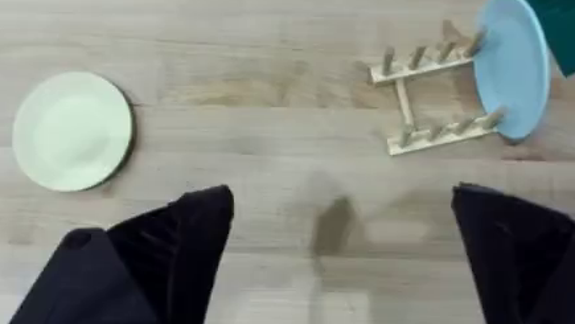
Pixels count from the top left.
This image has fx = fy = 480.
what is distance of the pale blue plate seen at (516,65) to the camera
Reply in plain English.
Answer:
It's 374 mm away.
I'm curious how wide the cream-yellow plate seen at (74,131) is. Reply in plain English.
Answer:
About 120 mm, judging by the image.
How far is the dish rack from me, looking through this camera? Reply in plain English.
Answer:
448 mm, roughly.
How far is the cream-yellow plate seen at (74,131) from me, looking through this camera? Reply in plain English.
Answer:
About 457 mm from the camera.
